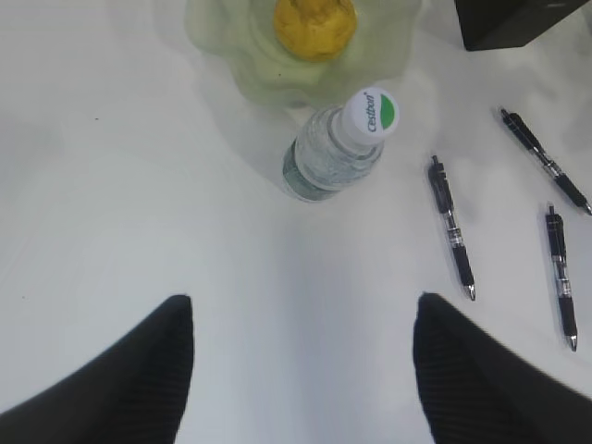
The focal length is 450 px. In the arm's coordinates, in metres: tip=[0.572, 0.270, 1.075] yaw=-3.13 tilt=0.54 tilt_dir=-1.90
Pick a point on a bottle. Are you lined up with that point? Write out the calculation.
Bottle: pixel (336, 150)
Where the gripper would land: (234, 284)
Offset right in the image ~ 0.054 m
Offset up in the image ~ 0.092 m
Image right, in the arm's axes = (cos(yaw), sin(yaw)) = (cos(-3.13), sin(-3.13)) = (-1.000, -0.012)
Image up, in the arm's axes = (-sin(yaw), cos(yaw)) = (0.012, -1.000)
Move = offset right * image right + offset up * image up = 0.054 * (-1.000, -0.012) + 0.092 * (0.012, -1.000) = (-0.053, -0.093) m
New position = tip + move = (0.572, 0.270) + (-0.053, -0.093) = (0.519, 0.177) m
Distance to move = sqrt((-0.053)**2 + (-0.093)**2) = 0.107 m
Lined up (within 0.02 m)? 0.107 >= 0.02, so no
